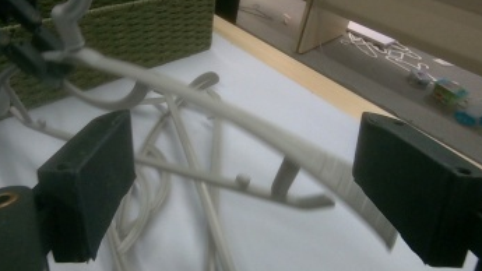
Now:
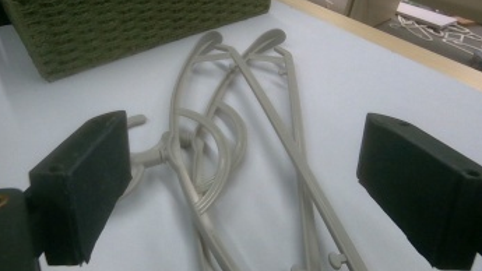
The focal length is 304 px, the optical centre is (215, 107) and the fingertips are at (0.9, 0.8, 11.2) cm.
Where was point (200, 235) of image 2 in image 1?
out of view
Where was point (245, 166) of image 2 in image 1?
[166, 208]
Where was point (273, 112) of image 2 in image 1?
[195, 156]
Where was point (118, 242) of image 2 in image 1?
out of view
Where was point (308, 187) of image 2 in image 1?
[214, 226]
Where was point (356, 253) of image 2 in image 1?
out of view
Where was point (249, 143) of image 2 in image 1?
[172, 184]
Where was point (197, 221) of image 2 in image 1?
[117, 262]
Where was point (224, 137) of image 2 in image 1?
[150, 179]
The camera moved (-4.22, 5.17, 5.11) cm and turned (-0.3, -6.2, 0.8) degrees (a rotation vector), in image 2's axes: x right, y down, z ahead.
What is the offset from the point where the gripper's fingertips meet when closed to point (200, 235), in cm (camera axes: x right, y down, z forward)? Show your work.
Match in image 1: out of view, so can't triangulate
Depth by eye: about 21.4 cm
Right of the camera = (x - centre x) * depth / focal length = (200 - 215) * 21.4 / 304 = -1.1 cm
Down from the camera = (y - centre y) * depth / focal length = (235 - 107) * 21.4 / 304 = 9.0 cm
Offset = (right, down, depth) - fingertips = (-1.1, 9.0, 21.4) - (0.9, 0.8, 11.2) = (-2.0, 8.2, 10.2) cm
If I closed now, would that point be between the fingertips? no
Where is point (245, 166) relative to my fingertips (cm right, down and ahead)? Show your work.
Match in image 1: (166, 208)
Lens distortion: small
With the camera's turn undone = (166, 208) rotated by (0.3, 6.2, -0.8) degrees = (201, 206)
Parallax in x = 201 - 245 = -44 px
Pixels from centre = 201 - 215 = -14 px
Depth = (focal length * move right - pixels from centre * move ahead) / parallax = (304 * (-4.22) - (-14) * 5.11) / (-44) = (-1282.88 - (-71.54)) / (-44) = -1211.34 / (-44) = 27.5 cm
Right of the camera = (x - centre x) * depth / focal length = (245 - 215) * 27.5 / 304 = 2.7 cm
Down from the camera = (y - centre y) * depth / focal length = (166 - 107) * 27.5 / 304 = 5.3 cm
Offset = (right, down, depth) - fingertips = (2.7, 5.3, 27.5) - (0.9, 0.8, 11.2) = (1.8, 4.5, 16.3) cm
If I closed now, would that point be between the fingertips? no
